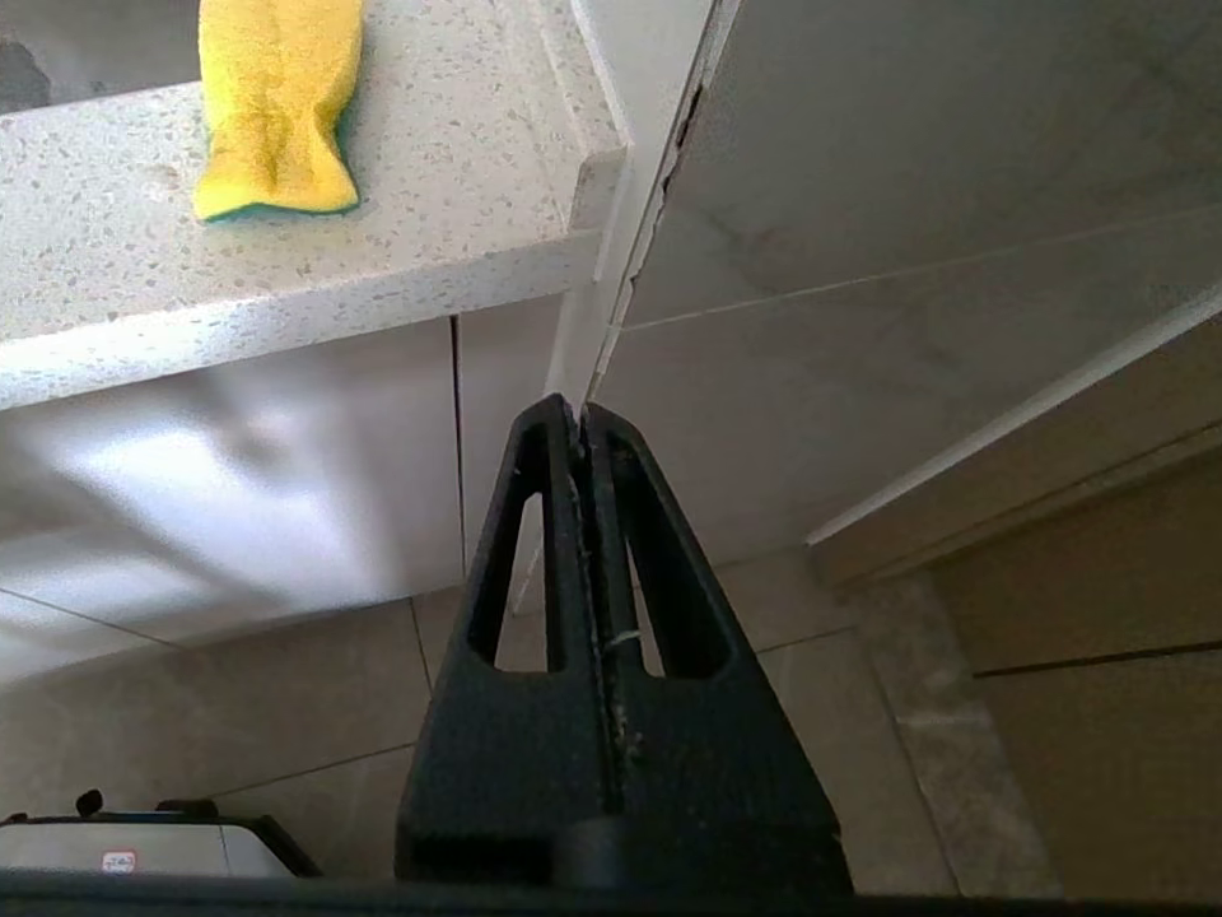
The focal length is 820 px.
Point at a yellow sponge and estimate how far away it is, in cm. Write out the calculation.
Pixel: (281, 46)
Edges: (205, 107), (341, 111)
Size in pixels = sqrt((341 - 205)**2 + (111 - 107)**2) = 136 px
True size ~ 5.0 cm
Distance from the camera = focal length * true size / size in pixels = 820 * 5.0 / 136 = 30.1 cm
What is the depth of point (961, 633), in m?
1.165
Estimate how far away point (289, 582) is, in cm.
88.1
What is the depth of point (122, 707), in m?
1.126
